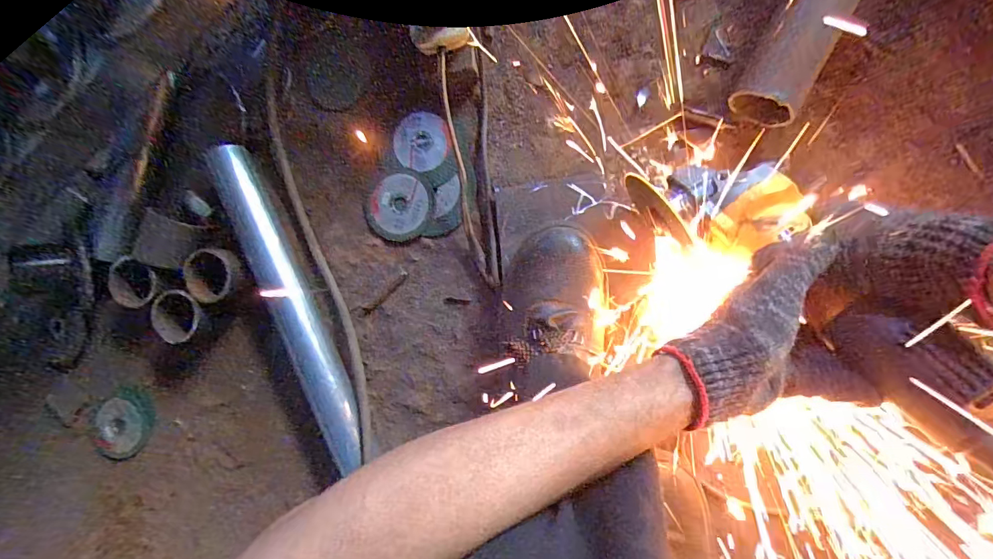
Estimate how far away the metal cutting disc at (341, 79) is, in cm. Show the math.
Opposite edges: (337, 37), (337, 112)
Actual span ≈ 8.7 cm
Apparent span = 112 - 37 = 75 px
Focal length ≈ 450 px
Distance from the camera = focal length × actual span / apparent span = 450 × 8.7 / 75 = 52.2 cm
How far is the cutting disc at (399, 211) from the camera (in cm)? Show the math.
Opposite edges: (399, 170), (399, 243)
Actual span ≈ 8.3 cm
Apparent span = 243 - 170 = 73 px
Distance from the camera = focal length × actual span / apparent span = 450 × 8.3 / 73 = 51.2 cm
